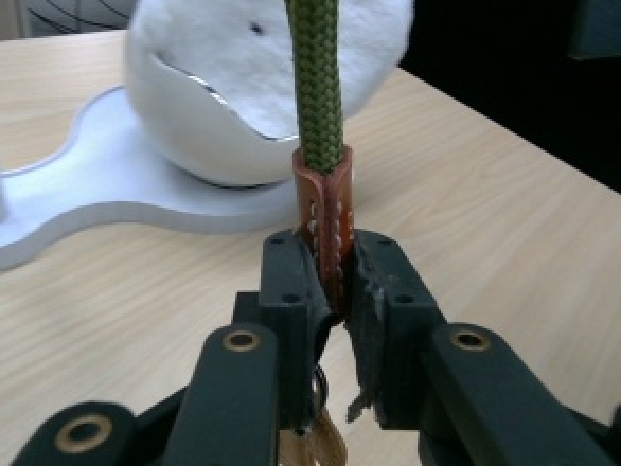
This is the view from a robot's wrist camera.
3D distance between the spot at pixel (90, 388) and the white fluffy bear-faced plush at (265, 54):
0.187 metres.
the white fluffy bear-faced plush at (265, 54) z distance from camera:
0.249 metres.
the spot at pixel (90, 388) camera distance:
0.190 metres.
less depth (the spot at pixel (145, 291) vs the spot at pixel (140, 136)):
The spot at pixel (145, 291).
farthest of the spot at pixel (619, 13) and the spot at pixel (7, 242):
The spot at pixel (7, 242).
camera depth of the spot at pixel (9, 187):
0.242 metres.
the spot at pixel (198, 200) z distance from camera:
0.273 metres.
